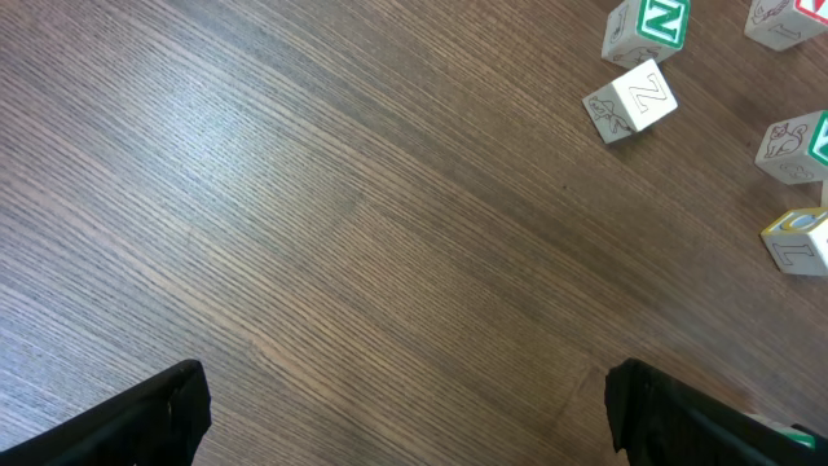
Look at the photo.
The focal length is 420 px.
The lateral offset of the plain pale wooden cube seen at 634,101 from the gripper fingertips is twelve centimetres to the right.
Depth-wise, along the approach, the plain pale wooden cube seen at 634,101 lies in front of the fingers by sixteen centimetres.
